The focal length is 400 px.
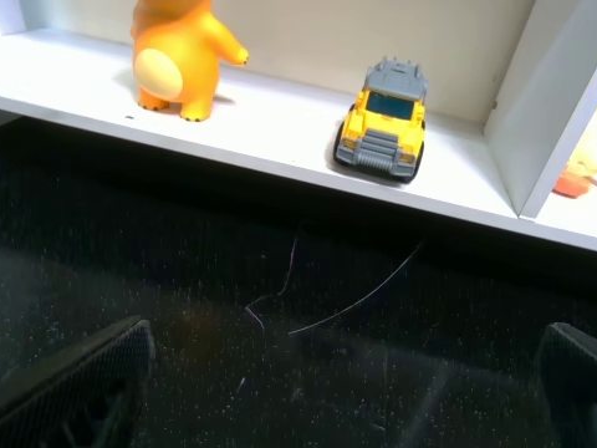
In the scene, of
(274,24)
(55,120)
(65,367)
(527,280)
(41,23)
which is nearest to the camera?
(65,367)

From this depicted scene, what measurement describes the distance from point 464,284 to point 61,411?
13.68 inches

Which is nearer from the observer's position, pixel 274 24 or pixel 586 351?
pixel 586 351

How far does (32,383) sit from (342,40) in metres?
0.43

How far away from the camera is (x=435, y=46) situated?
403 mm

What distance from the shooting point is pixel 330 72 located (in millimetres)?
444

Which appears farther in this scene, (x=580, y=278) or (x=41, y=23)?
(x=41, y=23)

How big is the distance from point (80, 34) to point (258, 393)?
0.47 metres

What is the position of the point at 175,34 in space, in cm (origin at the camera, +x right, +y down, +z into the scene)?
(-8.7, -13.6, 29.3)

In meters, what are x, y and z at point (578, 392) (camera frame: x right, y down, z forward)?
(0.059, 0.035, 0.081)

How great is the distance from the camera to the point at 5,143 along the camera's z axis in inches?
17.76

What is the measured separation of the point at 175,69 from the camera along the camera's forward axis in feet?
0.99

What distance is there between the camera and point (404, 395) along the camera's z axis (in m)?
0.26

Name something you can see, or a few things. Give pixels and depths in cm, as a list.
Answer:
- yellow truck (386,118): 27.4 cm
- orange duck (178,56): 29.8 cm
- white shelf (467,187): 30.9 cm

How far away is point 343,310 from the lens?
0.31 m

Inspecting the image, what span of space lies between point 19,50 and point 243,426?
428mm

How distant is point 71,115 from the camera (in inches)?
12.66

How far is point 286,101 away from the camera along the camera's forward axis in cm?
40.5
